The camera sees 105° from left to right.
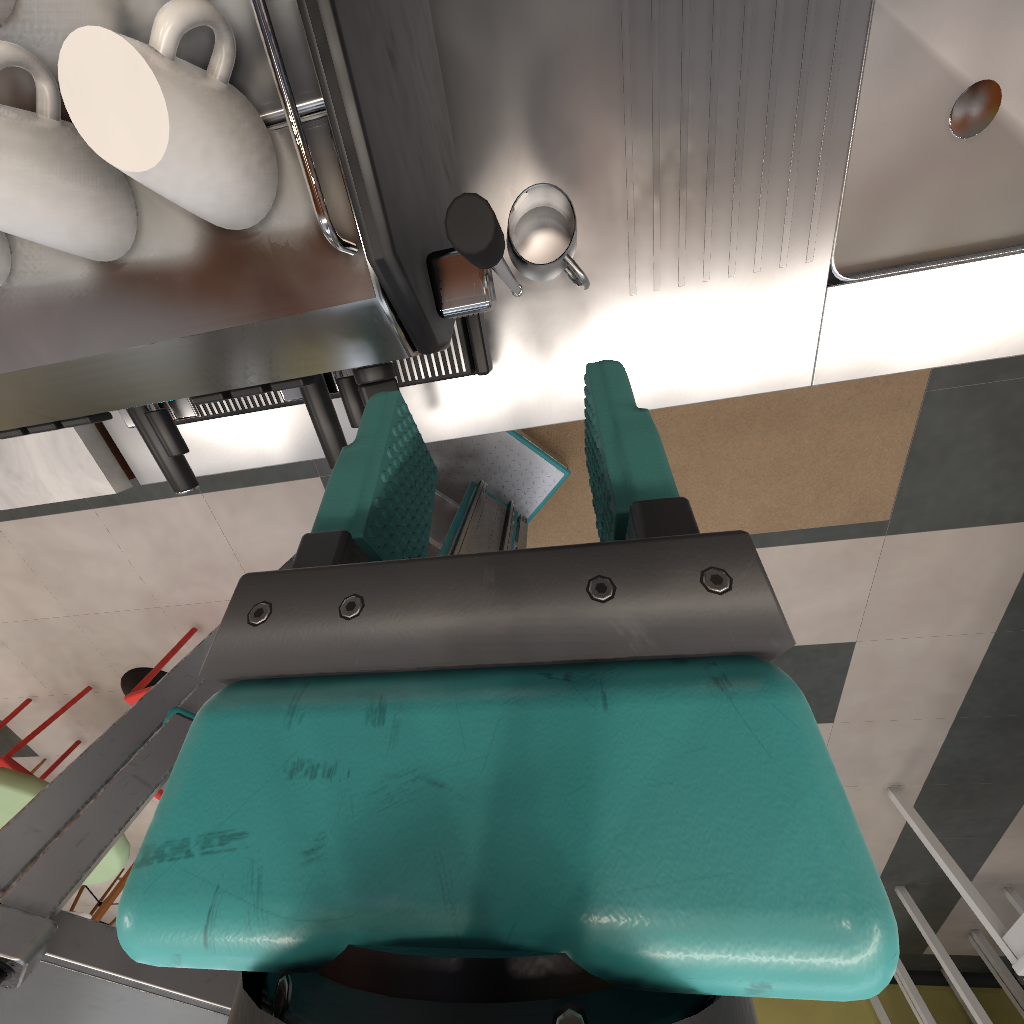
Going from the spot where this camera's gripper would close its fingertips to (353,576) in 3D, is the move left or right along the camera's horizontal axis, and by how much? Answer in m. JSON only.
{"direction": "left", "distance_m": 0.026}

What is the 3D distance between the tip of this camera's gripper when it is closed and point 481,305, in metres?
0.175

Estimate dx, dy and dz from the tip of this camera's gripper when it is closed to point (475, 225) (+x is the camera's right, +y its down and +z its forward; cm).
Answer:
(-0.9, -6.8, 0.3)

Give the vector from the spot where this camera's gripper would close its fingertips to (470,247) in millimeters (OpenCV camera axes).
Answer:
(-11, -63, 6)

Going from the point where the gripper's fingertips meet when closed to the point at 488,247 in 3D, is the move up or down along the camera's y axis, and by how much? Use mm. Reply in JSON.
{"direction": "up", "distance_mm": 63}

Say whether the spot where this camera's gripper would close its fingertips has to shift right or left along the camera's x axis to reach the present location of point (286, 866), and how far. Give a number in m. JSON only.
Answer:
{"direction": "left", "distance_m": 0.024}

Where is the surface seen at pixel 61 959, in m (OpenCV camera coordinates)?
(-0.362, 0.360, 0.312)

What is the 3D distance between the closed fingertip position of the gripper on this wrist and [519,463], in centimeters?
133.9

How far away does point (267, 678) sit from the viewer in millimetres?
67

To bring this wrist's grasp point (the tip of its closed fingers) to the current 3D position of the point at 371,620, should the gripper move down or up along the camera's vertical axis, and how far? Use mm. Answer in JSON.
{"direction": "down", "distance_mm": 47}

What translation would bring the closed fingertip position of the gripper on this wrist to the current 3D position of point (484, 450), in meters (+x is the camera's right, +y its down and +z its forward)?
(-0.099, -0.200, 1.317)

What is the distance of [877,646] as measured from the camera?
189.0 centimetres

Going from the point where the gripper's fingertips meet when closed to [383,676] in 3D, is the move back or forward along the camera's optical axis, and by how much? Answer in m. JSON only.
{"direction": "back", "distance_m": 0.066}

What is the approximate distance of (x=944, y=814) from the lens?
7.919 ft

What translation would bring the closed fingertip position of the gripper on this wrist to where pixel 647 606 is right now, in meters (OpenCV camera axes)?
(0.025, 0.044, -0.068)

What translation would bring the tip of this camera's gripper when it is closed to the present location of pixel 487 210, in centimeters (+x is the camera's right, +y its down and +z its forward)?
(-0.5, -7.2, 0.1)

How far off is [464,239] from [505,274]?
11.5 centimetres

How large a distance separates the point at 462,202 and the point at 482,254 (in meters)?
0.016

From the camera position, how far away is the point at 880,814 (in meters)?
2.457
